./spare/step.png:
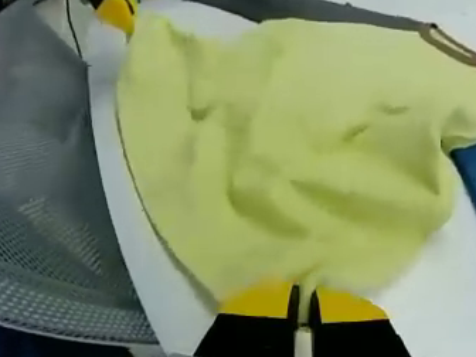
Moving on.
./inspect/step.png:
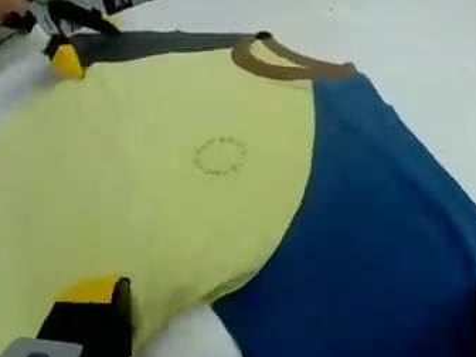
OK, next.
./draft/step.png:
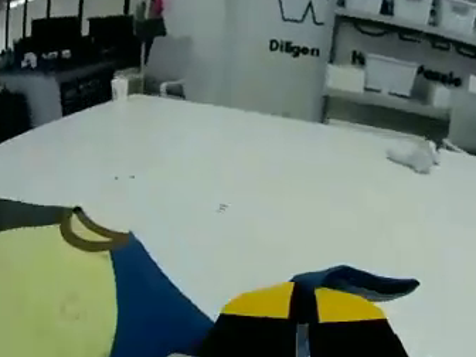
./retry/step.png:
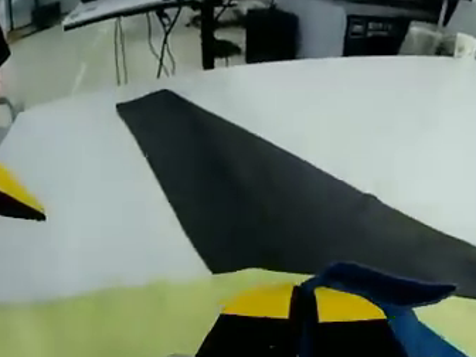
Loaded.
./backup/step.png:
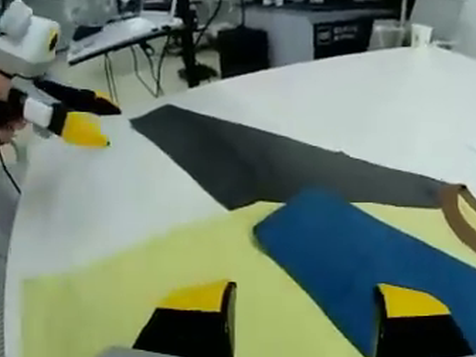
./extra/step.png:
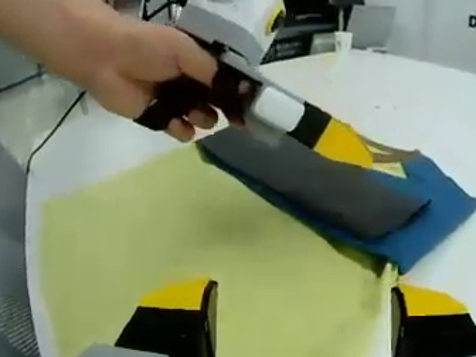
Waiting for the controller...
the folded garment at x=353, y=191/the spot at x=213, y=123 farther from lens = folded garment at x=353, y=191
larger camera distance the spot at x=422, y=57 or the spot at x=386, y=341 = spot at x=422, y=57
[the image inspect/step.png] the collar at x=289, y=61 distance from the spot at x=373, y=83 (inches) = 3.2
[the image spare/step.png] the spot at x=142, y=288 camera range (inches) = 6.8
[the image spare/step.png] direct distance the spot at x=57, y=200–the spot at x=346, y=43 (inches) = 12.9
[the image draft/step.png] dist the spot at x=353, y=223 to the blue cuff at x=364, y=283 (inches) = 14.4
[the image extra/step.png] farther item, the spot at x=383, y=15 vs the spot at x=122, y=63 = spot at x=383, y=15
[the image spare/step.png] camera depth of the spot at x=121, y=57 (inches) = 15.3
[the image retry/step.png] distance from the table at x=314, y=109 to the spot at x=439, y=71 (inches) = 16.0
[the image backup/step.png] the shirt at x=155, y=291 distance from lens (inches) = 8.7
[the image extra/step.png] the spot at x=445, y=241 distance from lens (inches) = 8.6
